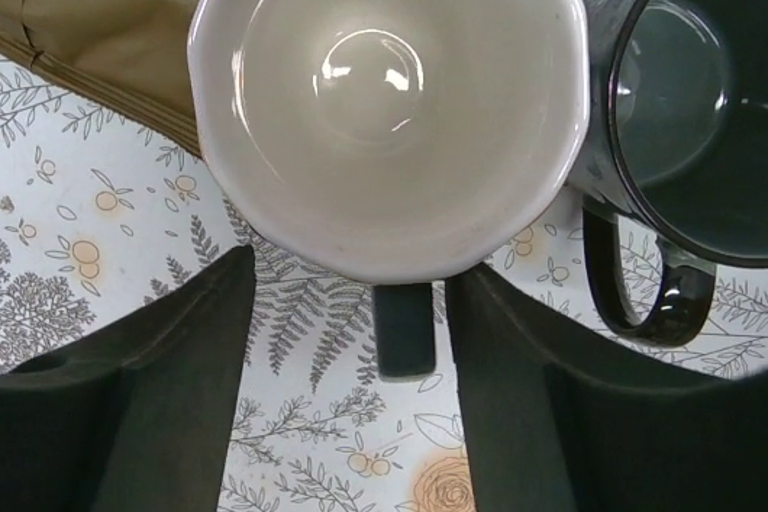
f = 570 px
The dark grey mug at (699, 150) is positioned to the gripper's right.
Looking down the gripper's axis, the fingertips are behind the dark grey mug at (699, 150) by 7.1 cm.
